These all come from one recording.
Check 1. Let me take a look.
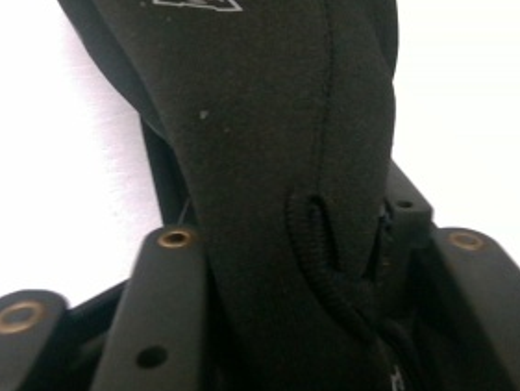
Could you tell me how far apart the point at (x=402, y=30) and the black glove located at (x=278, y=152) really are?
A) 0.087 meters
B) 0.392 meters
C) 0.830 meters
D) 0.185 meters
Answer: A
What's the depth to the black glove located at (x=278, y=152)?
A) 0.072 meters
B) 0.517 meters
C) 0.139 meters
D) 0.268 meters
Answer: A
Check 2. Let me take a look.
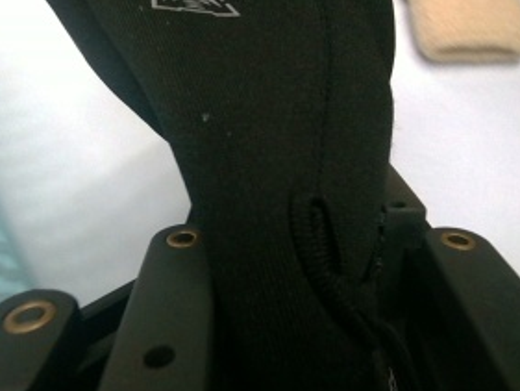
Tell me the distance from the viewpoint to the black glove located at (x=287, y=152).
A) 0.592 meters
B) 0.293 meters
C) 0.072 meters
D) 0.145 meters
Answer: C
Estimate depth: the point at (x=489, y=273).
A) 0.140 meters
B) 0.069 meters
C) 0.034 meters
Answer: B
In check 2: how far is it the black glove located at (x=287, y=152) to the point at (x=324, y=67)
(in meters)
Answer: 0.024 meters
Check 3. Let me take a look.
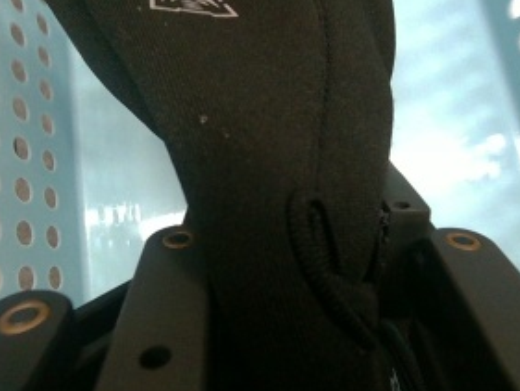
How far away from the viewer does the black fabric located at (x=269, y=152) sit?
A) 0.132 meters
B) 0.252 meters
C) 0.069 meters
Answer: C
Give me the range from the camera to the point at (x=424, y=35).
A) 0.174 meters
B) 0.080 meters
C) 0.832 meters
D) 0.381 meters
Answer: A
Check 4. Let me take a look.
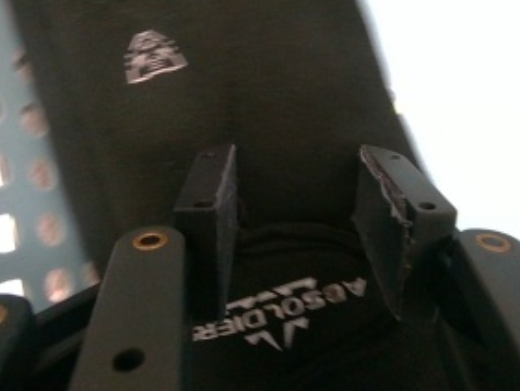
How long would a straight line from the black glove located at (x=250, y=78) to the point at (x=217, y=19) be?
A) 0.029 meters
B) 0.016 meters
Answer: B
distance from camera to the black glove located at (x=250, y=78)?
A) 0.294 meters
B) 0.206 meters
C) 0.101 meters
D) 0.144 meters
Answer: C
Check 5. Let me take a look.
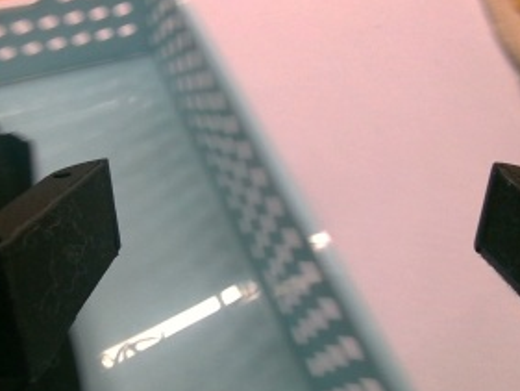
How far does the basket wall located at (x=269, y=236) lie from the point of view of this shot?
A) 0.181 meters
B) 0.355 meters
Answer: A
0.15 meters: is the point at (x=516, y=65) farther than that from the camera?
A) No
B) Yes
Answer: B
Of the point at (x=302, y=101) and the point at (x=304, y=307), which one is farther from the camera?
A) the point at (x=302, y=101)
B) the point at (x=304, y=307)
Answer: A
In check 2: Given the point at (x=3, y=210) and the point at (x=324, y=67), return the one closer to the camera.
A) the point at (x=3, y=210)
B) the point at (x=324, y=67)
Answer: B
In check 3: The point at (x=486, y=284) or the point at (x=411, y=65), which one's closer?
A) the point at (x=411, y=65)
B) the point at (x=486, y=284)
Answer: B
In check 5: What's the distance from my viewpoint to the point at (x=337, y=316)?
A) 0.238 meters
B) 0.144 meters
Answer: B
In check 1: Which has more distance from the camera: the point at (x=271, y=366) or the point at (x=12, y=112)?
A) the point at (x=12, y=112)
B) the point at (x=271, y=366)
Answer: A
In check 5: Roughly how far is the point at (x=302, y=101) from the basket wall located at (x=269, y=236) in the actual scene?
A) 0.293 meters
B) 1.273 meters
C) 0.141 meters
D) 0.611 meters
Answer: C
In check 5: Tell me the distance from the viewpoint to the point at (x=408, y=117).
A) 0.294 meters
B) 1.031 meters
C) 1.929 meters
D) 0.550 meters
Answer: A
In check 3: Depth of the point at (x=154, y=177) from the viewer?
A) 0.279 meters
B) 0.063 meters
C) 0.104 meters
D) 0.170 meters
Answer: D
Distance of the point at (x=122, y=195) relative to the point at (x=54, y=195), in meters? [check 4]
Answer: 0.016 meters
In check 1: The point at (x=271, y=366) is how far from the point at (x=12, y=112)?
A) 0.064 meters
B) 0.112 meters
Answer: B
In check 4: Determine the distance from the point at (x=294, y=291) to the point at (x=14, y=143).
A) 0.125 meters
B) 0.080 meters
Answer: B
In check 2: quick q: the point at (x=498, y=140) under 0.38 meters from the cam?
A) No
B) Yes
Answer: B
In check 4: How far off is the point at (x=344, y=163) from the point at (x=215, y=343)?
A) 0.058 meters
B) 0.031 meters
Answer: A
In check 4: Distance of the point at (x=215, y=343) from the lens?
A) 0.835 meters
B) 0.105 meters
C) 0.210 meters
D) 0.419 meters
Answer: B
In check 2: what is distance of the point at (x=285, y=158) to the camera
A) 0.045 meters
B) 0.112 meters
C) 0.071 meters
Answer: C
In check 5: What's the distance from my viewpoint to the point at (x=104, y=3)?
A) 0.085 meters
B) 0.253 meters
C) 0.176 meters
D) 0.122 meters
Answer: B
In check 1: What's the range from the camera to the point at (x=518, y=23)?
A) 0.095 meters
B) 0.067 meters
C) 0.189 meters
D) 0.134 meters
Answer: D
